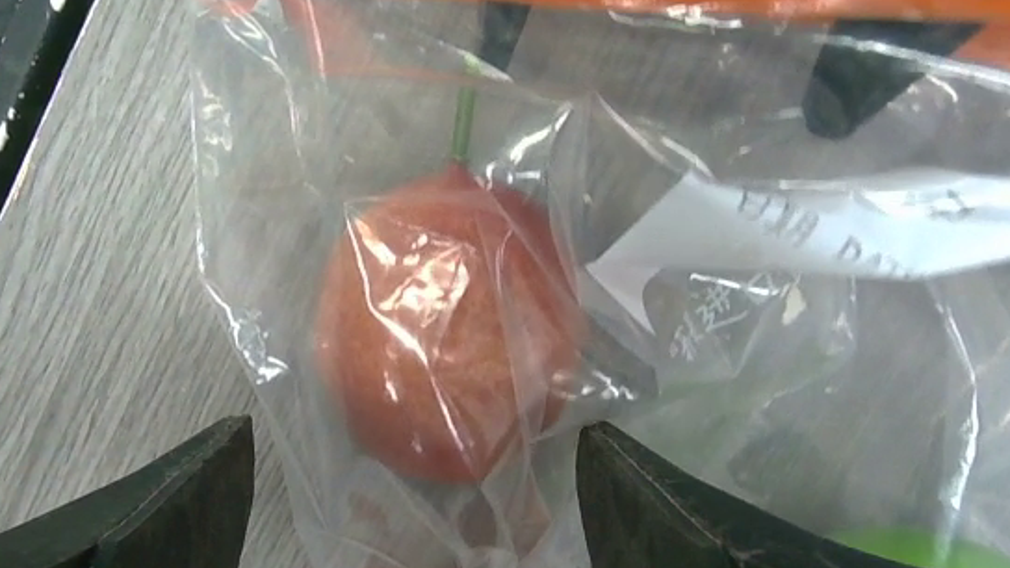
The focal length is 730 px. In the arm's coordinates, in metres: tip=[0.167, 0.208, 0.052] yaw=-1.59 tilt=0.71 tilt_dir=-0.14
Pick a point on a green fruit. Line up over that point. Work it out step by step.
Green fruit: at (912, 548)
Spot straight below the gripper: (410, 430)
Error right in the picture ≈ 0.145 m
Error up in the picture ≈ -0.048 m
Picture right, in the arm's axes = (cos(yaw), sin(yaw)) = (cos(-1.59), sin(-1.59)) = (-0.019, -1.000)
Picture up, in the arm's axes = (-sin(yaw), cos(yaw)) = (1.000, -0.019)
Move = error right × picture right + error up × picture up = 0.145 × (-0.019, -1.000) + (-0.048) × (1.000, -0.019) = (-0.051, -0.144) m
Target = tip + move = (0.167, 0.208) + (-0.051, -0.144) = (0.116, 0.064) m
Distance to move = √((-0.051)² + (-0.144)²) = 0.153 m
Lined up to begin with (within 0.02 m)? 0.153 ≥ 0.02, so no
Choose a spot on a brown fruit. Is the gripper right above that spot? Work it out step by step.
Brown fruit: at (452, 325)
Spot straight below the gripper: (410, 430)
Error right in the picture ≈ 0.009 m
Error up in the picture ≈ 0.022 m
Picture right, in the arm's axes = (cos(yaw), sin(yaw)) = (cos(-1.59), sin(-1.59)) = (-0.019, -1.000)
Picture up, in the arm's axes = (-sin(yaw), cos(yaw)) = (1.000, -0.019)
Move = error right × picture right + error up × picture up = 0.009 × (-0.019, -1.000) + 0.022 × (1.000, -0.019) = (0.022, -0.009) m
Target = tip + move = (0.167, 0.208) + (0.022, -0.009) = (0.189, 0.199) m
Distance to move = √(0.022² + (-0.009)²) = 0.024 m
Lined up (within 0.02 m)? 0.024 ≥ 0.02, so no
